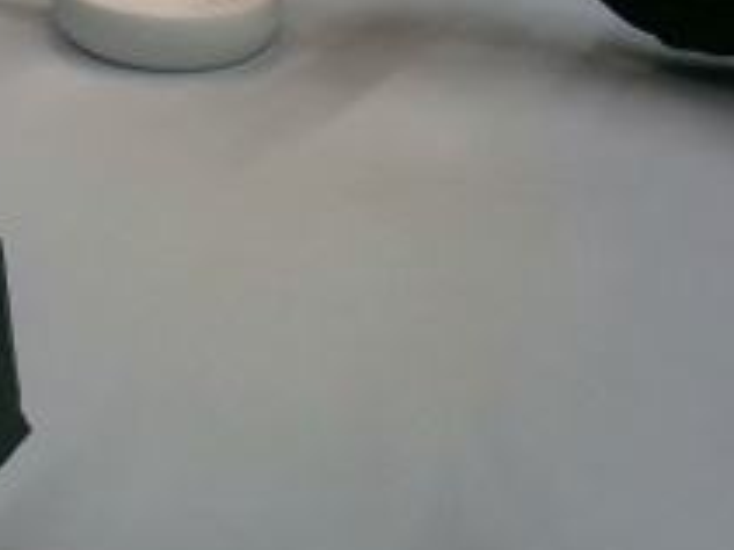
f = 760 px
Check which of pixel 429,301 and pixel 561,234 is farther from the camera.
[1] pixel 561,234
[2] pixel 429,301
[1]

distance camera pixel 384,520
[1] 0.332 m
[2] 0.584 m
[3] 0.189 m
[3]

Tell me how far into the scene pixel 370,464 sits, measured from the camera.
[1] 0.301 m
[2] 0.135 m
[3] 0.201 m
[3]

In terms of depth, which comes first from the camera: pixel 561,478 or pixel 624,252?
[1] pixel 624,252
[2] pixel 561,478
[2]

